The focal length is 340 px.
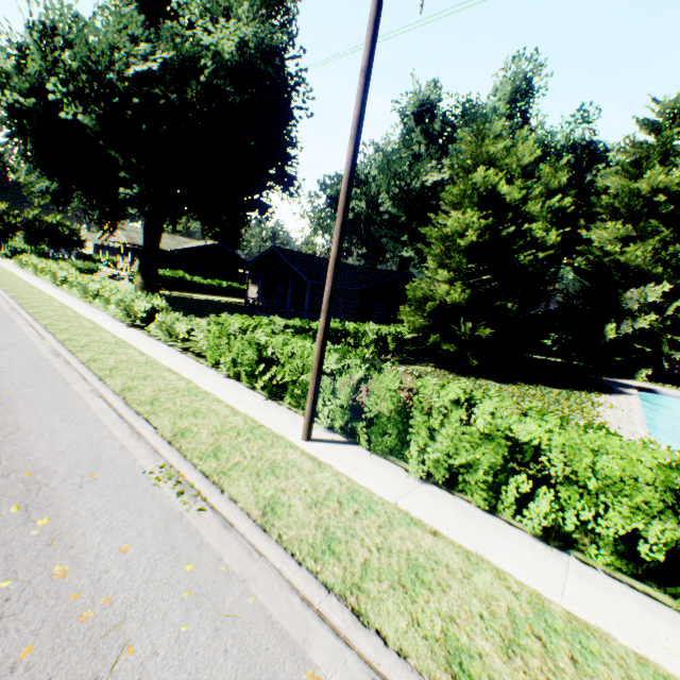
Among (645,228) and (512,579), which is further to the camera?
(645,228)

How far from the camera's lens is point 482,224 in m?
16.0

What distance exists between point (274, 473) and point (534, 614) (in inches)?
149

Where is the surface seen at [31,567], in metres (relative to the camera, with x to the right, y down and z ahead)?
(-3.07, 2.27, 3.38)

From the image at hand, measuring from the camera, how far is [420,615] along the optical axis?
3465mm

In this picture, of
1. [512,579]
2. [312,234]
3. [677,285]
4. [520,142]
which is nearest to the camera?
[512,579]

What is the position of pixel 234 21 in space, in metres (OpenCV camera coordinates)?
(-4.83, -14.55, 15.55)

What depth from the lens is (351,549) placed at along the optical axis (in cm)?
419

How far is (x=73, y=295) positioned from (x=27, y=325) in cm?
911

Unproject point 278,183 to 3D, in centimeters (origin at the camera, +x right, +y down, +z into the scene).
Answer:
(-645, -1655, 3591)

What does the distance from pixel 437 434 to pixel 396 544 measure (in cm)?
219

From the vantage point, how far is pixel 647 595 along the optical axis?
4.28 metres

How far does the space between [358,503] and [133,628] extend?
9.90 ft

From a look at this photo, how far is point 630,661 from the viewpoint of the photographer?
11.0 ft

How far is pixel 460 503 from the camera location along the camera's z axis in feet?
18.5

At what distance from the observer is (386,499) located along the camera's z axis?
5.36m

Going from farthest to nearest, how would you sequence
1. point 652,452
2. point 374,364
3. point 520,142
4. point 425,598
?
1. point 520,142
2. point 374,364
3. point 652,452
4. point 425,598

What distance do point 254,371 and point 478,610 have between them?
7.29 meters

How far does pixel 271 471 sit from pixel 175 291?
38.2 meters

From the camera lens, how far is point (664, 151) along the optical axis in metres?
27.6

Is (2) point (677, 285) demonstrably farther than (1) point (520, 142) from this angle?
Yes

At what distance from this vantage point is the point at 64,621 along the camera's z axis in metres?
2.96

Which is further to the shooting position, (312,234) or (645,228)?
(312,234)
